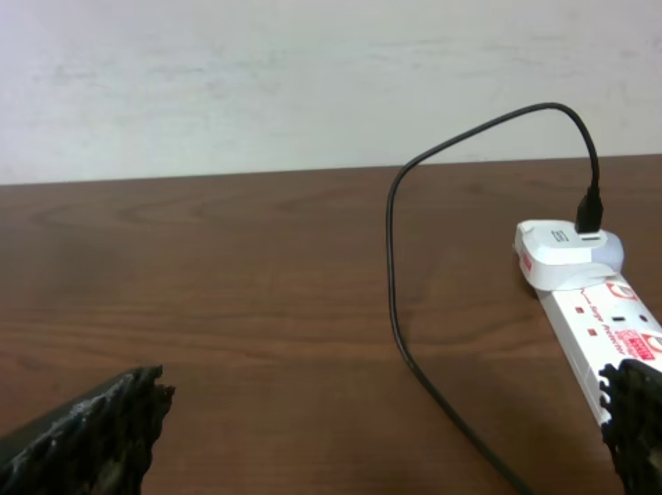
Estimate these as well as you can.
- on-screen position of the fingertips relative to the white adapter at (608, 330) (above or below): below
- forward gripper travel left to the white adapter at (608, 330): 7.0 inches
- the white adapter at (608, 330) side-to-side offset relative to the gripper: right: 6.1 inches
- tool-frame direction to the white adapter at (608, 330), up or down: down
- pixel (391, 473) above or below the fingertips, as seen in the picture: below
